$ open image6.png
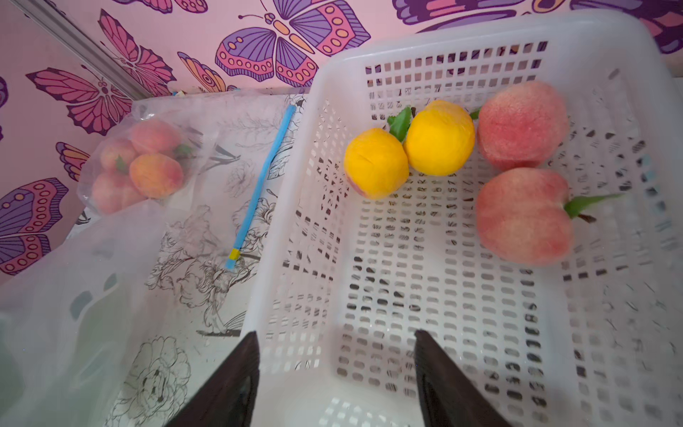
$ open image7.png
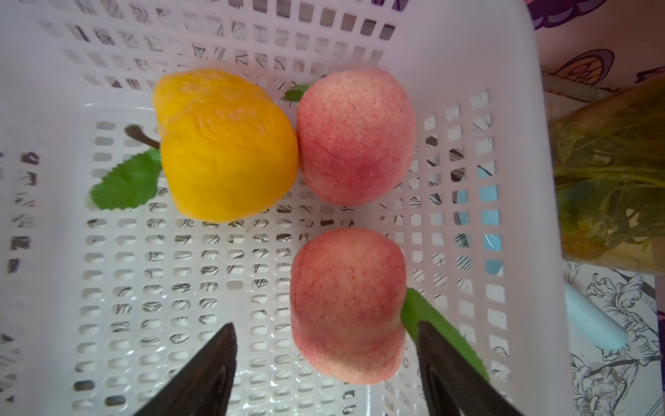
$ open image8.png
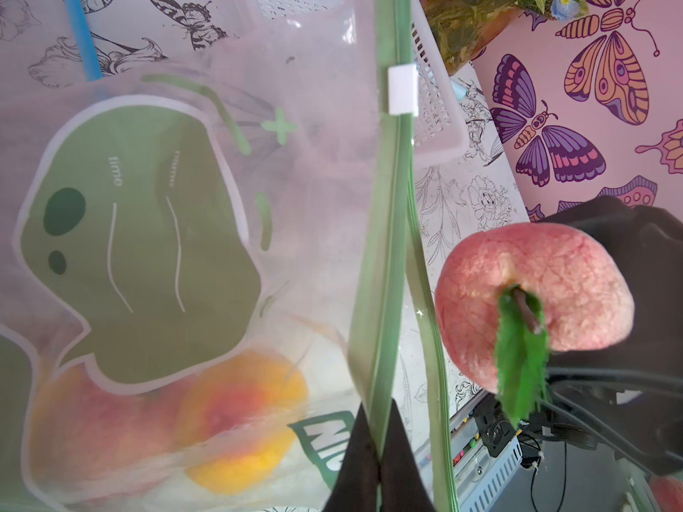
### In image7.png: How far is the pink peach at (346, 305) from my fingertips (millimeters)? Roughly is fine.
15 mm

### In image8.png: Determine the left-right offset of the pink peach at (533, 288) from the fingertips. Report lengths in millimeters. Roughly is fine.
right 55 mm

